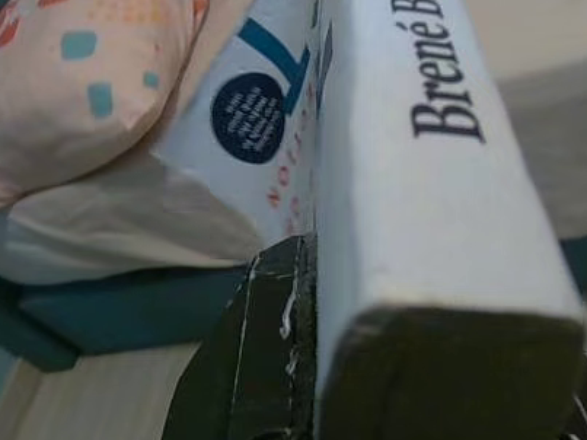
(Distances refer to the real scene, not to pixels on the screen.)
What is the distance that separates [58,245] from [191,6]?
0.40 m

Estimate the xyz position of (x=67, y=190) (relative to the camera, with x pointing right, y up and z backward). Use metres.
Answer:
(-0.302, 0.040, -0.796)

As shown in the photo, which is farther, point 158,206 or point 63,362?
point 63,362

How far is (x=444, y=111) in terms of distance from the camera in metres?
0.06

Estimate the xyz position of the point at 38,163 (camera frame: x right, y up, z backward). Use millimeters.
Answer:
(-330, 73, -768)

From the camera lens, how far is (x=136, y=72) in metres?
0.71

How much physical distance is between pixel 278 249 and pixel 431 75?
0.105 feet

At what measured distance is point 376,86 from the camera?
6.3 cm

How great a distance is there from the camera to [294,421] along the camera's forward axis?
0.202 feet

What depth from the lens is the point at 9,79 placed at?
739 millimetres

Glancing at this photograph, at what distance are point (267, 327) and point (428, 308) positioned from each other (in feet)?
0.08

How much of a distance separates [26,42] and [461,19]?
2.617ft

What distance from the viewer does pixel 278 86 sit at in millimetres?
164

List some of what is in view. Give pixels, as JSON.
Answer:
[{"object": "white book", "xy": [420, 162]}]

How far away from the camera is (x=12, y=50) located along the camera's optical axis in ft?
2.50

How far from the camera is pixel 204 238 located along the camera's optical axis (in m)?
0.82

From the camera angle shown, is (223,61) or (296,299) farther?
(223,61)

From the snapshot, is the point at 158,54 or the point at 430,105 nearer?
the point at 430,105
